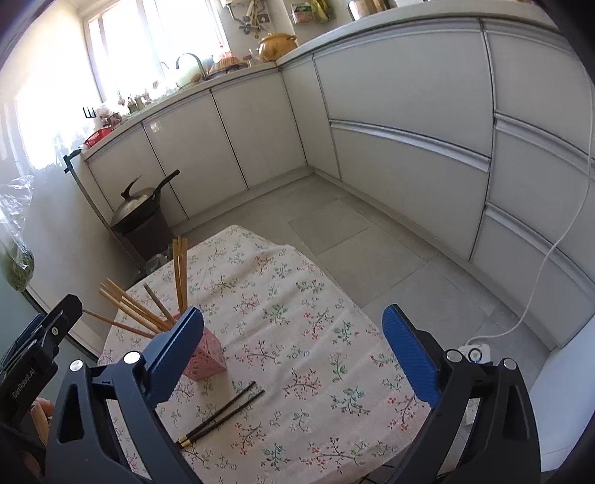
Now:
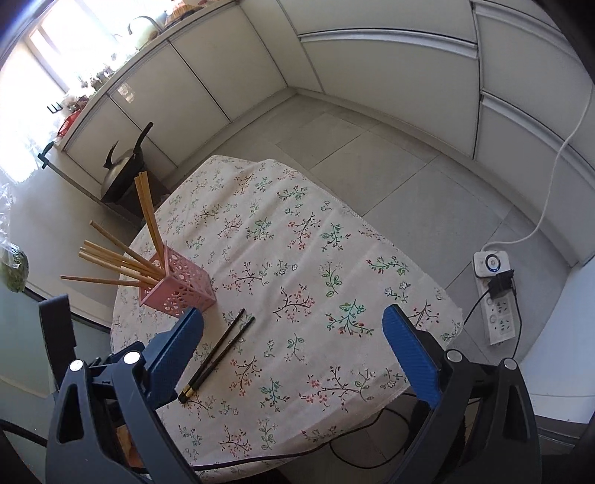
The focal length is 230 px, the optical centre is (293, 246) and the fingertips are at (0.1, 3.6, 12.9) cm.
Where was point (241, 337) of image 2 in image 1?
[249, 405]
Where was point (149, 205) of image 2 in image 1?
[184, 268]
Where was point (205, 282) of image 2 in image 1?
[216, 349]
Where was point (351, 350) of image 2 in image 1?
[350, 426]
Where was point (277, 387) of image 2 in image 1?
[280, 450]
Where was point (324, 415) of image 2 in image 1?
[321, 475]
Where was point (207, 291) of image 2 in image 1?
[218, 358]
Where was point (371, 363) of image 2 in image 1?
[365, 436]
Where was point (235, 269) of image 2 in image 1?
[249, 345]
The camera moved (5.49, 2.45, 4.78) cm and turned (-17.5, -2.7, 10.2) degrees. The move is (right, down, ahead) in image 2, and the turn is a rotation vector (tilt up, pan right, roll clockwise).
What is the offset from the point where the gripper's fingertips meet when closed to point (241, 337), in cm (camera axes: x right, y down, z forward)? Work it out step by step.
Match in image 1: (249, 405)
Lens distortion: significant, but it mostly cancels in the depth
With the camera's turn undone = (249, 405) rotated by (17.5, 2.7, -10.2) degrees = (284, 320)
Disparity in x = 284 - 241 = 43 px
Pixels from centre = 284 - 293 = -9 px
Depth = (focal length · move right - pixels from centre · move ahead) / disparity = (230 · 5.49 - (-9) · 4.78) / 43 = (1262.7 - (-43.02)) / 43 = 1305.72 / 43 = 30.4 cm
Right of the camera ≈ -7.4 cm
Down from the camera ≈ 13.0 cm
Offset = (right, down, depth) - fingertips = (-7.4, 13.0, 30.4) - (0.1, 3.6, 12.9) = (-7.5, 9.4, 17.5) cm
Is that point where the fingertips would close? no
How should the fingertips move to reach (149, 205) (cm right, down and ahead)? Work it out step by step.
Match in image 1: (184, 268)
Lens distortion: too large to triangulate
Depth by eye ≈ 27.3 cm
Right of the camera ≈ -20.2 cm
Down from the camera ≈ -5.7 cm
Offset = (right, down, depth) - fingertips = (-20.2, -5.7, 27.3) - (0.1, 3.6, 12.9) = (-20.3, -9.3, 14.4) cm
Is that point where the fingertips would close? no
